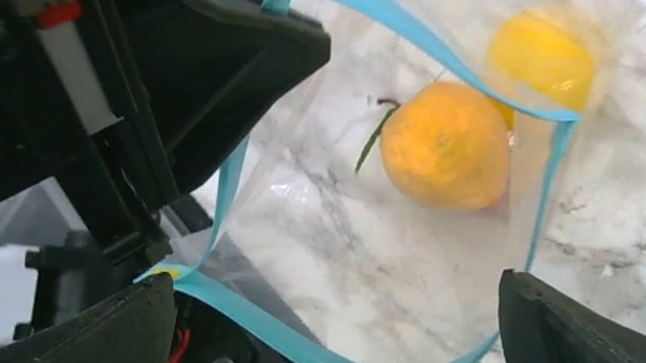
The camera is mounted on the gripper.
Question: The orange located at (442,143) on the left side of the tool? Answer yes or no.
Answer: No

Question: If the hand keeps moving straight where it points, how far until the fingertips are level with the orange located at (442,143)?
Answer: 6.0 inches

